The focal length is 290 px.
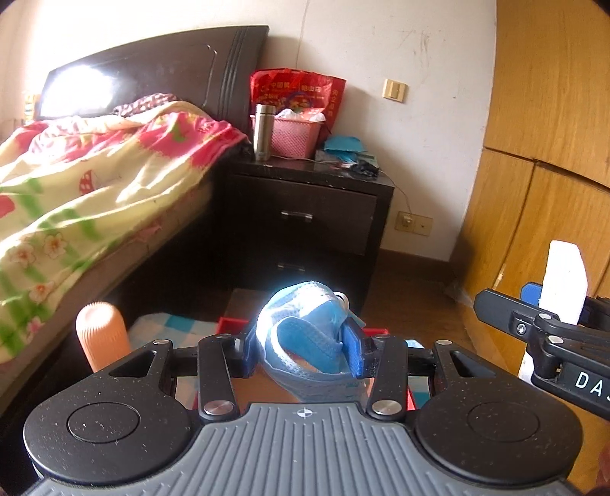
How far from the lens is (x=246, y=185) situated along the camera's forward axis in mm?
839

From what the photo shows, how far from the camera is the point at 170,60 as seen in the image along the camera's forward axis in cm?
92.1

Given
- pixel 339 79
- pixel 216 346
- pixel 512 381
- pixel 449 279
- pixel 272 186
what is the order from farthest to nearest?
pixel 449 279
pixel 339 79
pixel 272 186
pixel 216 346
pixel 512 381

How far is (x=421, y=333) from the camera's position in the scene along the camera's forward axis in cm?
97.0

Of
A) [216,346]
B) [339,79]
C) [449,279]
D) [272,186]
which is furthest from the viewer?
[449,279]

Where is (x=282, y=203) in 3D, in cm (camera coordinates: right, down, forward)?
(-6.5, -16.7, 84.7)

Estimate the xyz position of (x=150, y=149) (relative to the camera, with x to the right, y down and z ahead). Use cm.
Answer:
(-45.0, -31.9, 70.2)

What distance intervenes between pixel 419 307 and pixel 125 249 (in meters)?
1.076

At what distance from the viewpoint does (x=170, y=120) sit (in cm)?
81.5

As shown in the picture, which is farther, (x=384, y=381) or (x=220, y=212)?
(x=220, y=212)

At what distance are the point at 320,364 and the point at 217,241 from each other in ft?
2.889

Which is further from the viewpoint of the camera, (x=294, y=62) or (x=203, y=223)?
(x=294, y=62)

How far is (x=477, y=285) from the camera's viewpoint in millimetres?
969

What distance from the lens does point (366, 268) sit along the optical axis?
0.914 meters

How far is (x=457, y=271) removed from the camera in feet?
3.864

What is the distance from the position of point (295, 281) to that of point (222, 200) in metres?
0.363

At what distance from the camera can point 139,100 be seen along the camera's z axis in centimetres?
90.2

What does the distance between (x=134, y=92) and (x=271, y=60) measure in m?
0.641

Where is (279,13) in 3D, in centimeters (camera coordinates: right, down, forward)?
(-10.6, -104.7, 88.4)

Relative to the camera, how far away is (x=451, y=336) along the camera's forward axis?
3.183 feet

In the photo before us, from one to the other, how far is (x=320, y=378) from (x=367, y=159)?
1041 mm

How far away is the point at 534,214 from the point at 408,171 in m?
0.599
